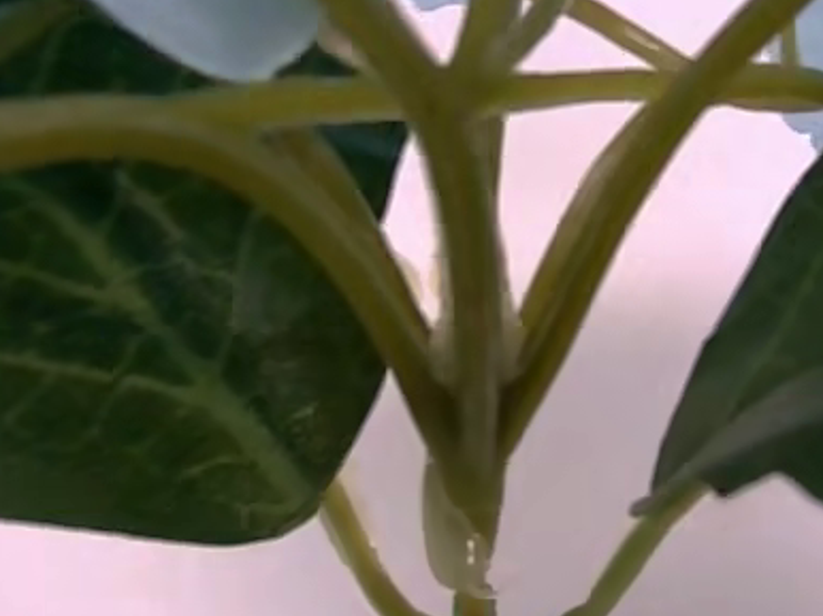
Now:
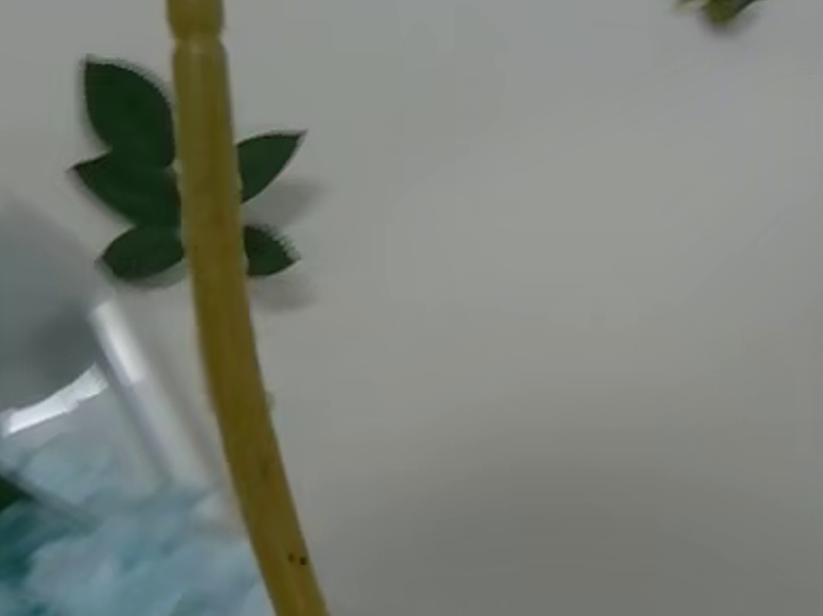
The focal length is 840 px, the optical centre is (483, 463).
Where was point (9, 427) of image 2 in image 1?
out of view
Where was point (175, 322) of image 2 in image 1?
out of view
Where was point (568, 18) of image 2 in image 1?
out of view
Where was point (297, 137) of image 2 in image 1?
out of view
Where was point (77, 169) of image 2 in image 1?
out of view
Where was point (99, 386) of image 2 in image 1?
out of view
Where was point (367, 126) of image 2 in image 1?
out of view
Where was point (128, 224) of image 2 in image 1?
out of view
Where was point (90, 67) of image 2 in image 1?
out of view
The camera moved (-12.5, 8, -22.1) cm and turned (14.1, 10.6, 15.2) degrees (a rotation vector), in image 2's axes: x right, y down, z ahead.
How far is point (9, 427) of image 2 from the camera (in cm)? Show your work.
Same point in image 1: out of view, so can't triangulate
Estimated depth ≈ 37.4 cm
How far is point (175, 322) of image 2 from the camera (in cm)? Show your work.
Same point in image 1: out of view, so can't triangulate
Estimated depth ≈ 41.5 cm
